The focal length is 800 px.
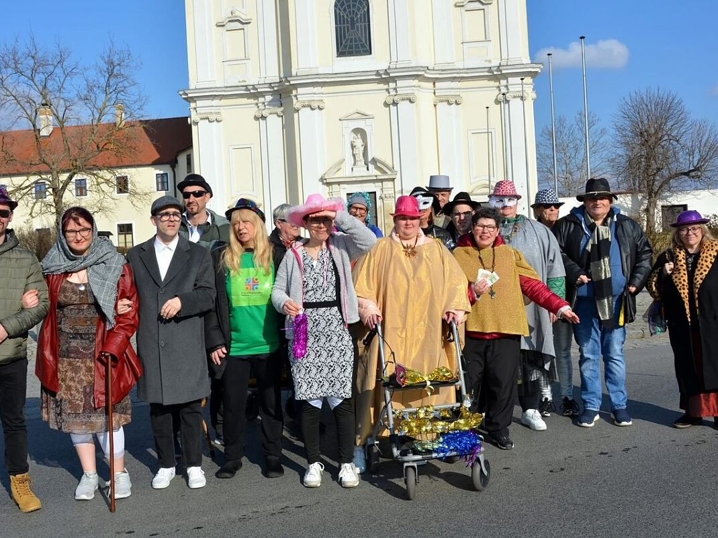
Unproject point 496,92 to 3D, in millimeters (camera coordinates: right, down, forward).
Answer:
(6783, -8730, 39645)

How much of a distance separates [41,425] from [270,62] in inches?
1338

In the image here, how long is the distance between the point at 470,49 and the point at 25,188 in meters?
22.0

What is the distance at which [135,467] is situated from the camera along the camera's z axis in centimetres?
654

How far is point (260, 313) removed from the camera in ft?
20.0

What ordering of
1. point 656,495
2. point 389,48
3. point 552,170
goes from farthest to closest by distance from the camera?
point 552,170 > point 389,48 > point 656,495

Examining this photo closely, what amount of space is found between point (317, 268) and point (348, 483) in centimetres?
157

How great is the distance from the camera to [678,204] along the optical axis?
2084 inches

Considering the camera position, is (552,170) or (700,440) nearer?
(700,440)

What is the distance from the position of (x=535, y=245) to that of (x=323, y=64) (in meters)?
33.3

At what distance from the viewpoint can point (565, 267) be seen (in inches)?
291

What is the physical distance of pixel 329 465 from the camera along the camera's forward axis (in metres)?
6.31

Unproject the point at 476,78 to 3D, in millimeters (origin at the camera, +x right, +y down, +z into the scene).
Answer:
(5809, -9413, 39571)

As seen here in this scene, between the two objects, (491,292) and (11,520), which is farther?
(491,292)

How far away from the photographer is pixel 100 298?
5.49 metres

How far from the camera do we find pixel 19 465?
5.54 metres

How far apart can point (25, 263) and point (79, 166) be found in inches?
1162

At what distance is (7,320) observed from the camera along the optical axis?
5309 mm

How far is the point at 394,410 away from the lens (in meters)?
5.70

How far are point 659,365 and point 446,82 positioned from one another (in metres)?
31.1

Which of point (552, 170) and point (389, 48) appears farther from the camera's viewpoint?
point (552, 170)

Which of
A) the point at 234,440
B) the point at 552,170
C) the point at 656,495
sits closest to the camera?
the point at 656,495

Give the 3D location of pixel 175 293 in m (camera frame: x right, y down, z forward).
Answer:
(-1.33, 0.18, 5.79)
